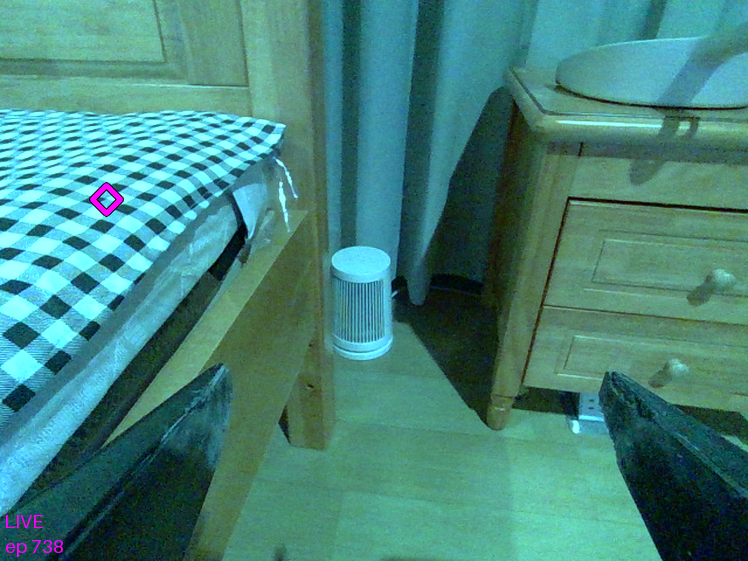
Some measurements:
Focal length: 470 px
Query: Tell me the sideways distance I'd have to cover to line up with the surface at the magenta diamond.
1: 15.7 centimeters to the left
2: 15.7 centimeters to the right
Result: 1
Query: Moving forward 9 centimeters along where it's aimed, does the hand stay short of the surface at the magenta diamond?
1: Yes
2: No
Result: 1
